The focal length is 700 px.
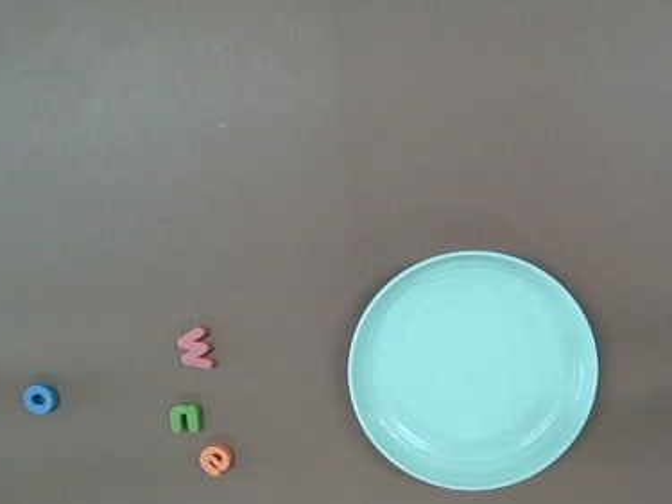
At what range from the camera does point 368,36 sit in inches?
21.30

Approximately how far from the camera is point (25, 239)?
60.3 centimetres

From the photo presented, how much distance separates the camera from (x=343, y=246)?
1.847 feet

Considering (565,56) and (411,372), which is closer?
(565,56)

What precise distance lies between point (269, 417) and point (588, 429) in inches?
10.60

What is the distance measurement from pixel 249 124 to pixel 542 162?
228 millimetres

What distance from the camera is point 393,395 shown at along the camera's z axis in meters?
0.57

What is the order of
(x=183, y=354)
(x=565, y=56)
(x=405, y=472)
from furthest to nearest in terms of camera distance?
(x=183, y=354) > (x=405, y=472) > (x=565, y=56)

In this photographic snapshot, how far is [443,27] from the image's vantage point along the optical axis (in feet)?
1.74

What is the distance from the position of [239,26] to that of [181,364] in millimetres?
274

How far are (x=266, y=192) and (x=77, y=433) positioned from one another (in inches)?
10.51

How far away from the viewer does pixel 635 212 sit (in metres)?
0.52

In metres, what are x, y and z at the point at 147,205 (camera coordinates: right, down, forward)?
(-0.148, -0.036, 0.584)

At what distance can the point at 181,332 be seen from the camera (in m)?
0.59

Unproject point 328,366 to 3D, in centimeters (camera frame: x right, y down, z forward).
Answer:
(-0.5, 9.5, 57.7)

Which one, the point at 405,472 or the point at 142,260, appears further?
the point at 142,260

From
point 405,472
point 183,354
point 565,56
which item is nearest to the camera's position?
point 565,56

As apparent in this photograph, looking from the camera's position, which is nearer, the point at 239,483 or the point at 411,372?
the point at 411,372

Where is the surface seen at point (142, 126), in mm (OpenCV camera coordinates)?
(-148, -96, 577)

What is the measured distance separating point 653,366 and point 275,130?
1.175ft

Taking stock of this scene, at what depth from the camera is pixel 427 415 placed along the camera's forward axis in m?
0.56

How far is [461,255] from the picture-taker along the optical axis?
0.52m

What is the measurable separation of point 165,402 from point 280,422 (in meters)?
0.10
